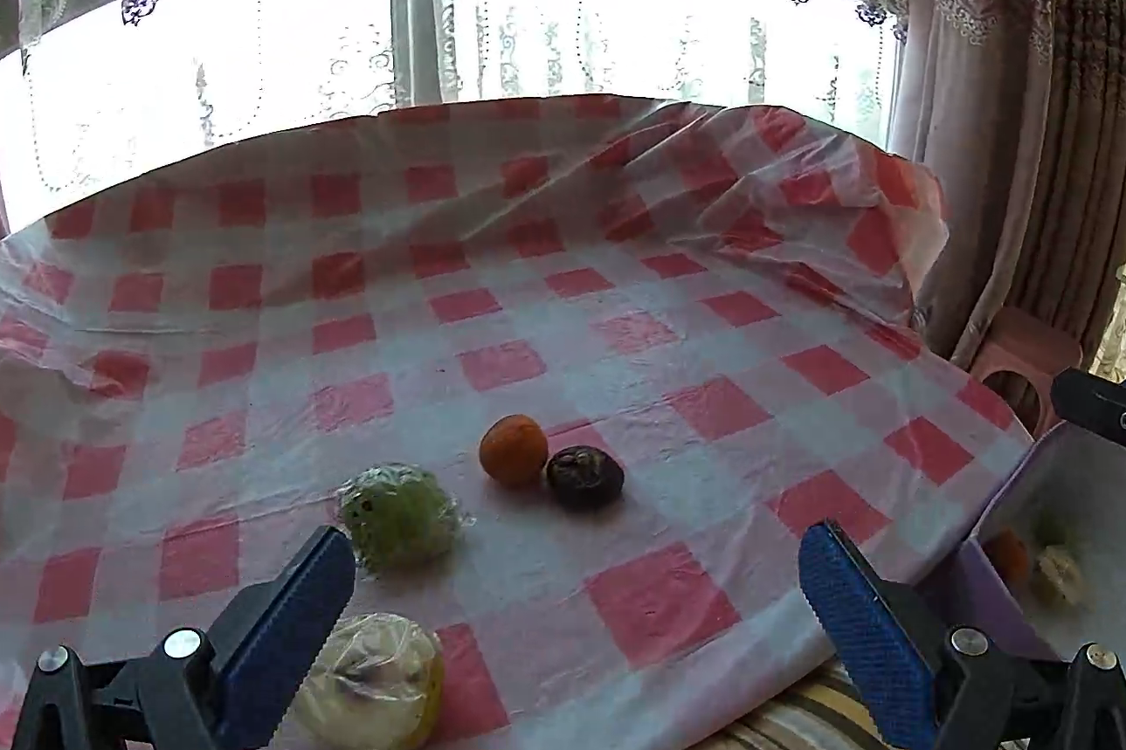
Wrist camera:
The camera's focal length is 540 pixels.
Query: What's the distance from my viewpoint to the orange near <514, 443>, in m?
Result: Looks like 0.28 m.
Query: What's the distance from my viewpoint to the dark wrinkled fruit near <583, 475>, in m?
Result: Looks like 0.28 m.
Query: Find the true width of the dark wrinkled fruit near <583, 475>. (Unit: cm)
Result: Around 4 cm across.
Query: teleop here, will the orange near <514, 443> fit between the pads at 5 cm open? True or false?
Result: true
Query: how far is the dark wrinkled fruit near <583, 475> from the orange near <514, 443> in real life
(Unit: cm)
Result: Roughly 4 cm.
